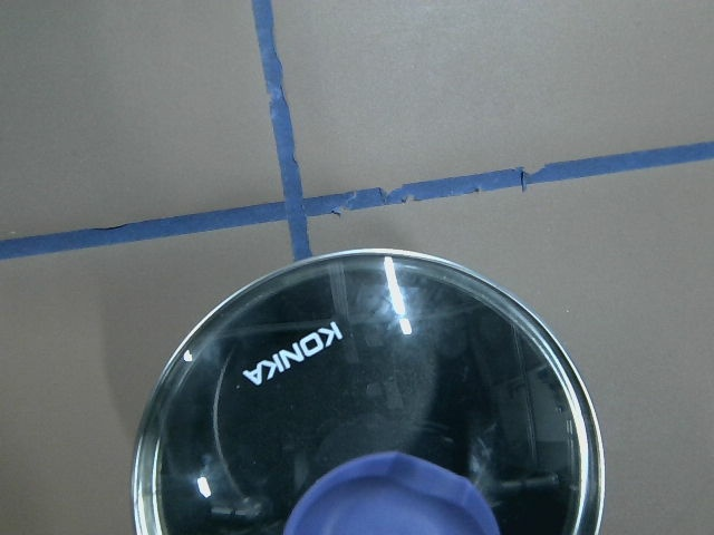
how far the spot at pixel 449,334 from the spot at pixel 147,249
A) 16.6 cm
B) 8.1 cm
C) 33.9 cm
=> A)
Is the spot at pixel 472,412 further away from the camera than the spot at pixel 111,363?
A) Yes
B) No
=> B)
Camera distance of the spot at pixel 591,120?
A) 51.4 cm
B) 92.0 cm
C) 28.7 cm
=> C)
